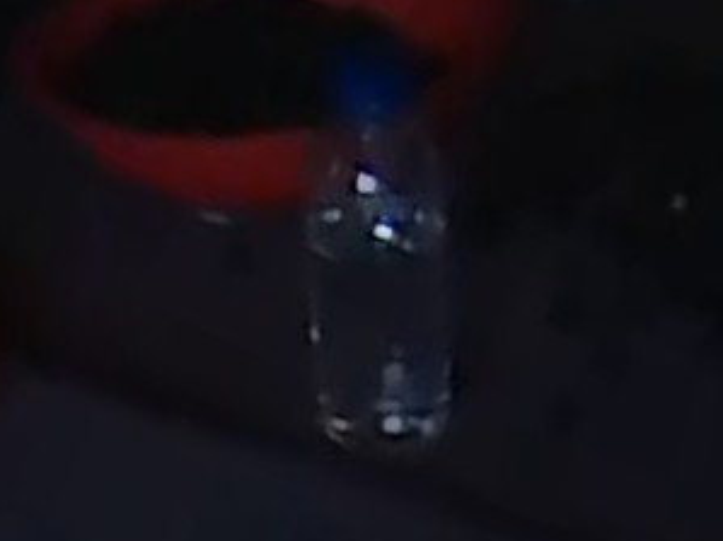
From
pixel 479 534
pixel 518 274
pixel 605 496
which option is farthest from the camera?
pixel 518 274

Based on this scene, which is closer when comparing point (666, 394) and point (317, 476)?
point (317, 476)

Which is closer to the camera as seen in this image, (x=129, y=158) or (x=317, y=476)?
(x=317, y=476)

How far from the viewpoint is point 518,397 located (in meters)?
0.820

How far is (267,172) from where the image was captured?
88.6 centimetres

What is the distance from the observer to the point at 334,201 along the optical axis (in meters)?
0.745

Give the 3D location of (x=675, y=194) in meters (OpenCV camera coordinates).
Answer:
(0.157, -0.038, 0.916)

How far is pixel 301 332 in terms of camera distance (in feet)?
2.725

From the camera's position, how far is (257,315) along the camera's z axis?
852mm

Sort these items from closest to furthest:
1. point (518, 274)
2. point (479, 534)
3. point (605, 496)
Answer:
point (479, 534) → point (605, 496) → point (518, 274)

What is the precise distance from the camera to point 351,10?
1.055m

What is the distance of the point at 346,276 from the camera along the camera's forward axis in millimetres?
795

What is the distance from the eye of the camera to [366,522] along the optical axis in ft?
2.324

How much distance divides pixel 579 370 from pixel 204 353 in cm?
17.1

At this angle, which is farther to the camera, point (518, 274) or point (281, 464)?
point (518, 274)

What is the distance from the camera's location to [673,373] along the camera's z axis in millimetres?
845

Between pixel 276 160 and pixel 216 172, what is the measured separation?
1.46 inches

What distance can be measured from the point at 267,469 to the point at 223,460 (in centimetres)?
2.1

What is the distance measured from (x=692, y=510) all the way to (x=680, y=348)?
0.320 ft

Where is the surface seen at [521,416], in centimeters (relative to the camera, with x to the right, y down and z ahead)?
(7.0, 6.5, 81.3)

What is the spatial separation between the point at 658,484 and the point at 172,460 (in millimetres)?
214

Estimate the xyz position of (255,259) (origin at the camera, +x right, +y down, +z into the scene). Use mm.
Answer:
(-50, -5, 881)

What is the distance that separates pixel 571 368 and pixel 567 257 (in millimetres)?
72
